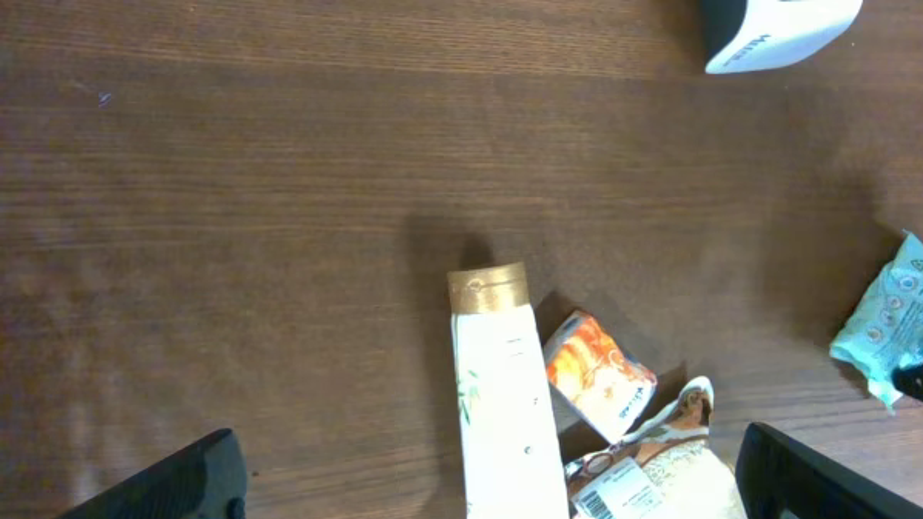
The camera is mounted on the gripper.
If something struck the small orange packet at x=607, y=385 on its right as seen in the photo, would the small orange packet at x=607, y=385 move toward the middle or the edge of the frame?
Answer:
the middle
After a horizontal mirror of the image, is the gold cap at x=487, y=290 found to the left or right of the white scanner?
Answer:
right
Which horizontal direction in the camera image points from the small orange packet at x=607, y=385 toward the white scanner: left or right?
Answer:
right
To line up the gripper with the barcode, which way, right or left, should the barcode be moved in the camera's view?
Answer:
left
If a vertical line through the gripper splits the frame and I delete the piece lacking the barcode, is it the left or right piece that gets deleted?
Answer:
left
